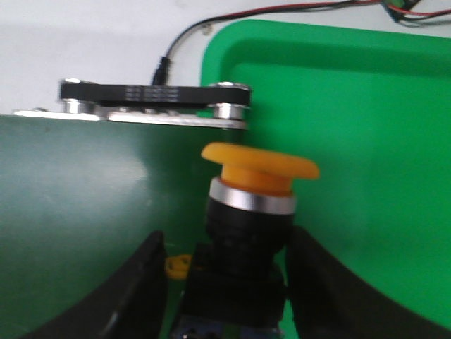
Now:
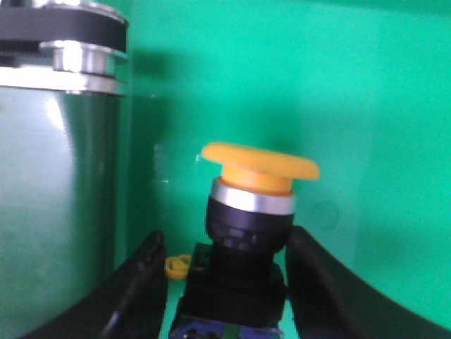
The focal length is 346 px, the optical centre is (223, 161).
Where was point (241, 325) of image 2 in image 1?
moved
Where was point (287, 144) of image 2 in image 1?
[330, 161]
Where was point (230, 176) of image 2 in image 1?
moved
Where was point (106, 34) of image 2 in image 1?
[241, 98]
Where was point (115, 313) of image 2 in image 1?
on the gripper
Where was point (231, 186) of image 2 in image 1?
moved
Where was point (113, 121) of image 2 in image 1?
[241, 145]
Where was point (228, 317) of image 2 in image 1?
moved
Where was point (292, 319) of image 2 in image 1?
on the gripper
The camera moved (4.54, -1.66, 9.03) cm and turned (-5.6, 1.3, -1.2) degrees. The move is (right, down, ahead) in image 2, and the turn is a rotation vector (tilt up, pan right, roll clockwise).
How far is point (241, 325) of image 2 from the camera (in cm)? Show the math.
Same point in image 1: it moved, so can't triangulate
Estimated depth: about 10.5 cm
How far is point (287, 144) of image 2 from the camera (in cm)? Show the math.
Same point in image 1: (330, 161)
Lens distortion: small
With the camera's turn undone = (330, 161) rotated by (5.6, -1.3, 1.2) degrees = (322, 129)
Disparity in x = 322 - 287 = 35 px
Pixels from centre = 322 - 223 = 99 px
Depth = (focal length * move right - pixels from centre * move ahead) / disparity = (346 * 4.54 - 99 * 9.03) / 35 = (1570.84 - 893.97) / 35 = 676.87 / 35 = 19.3 cm
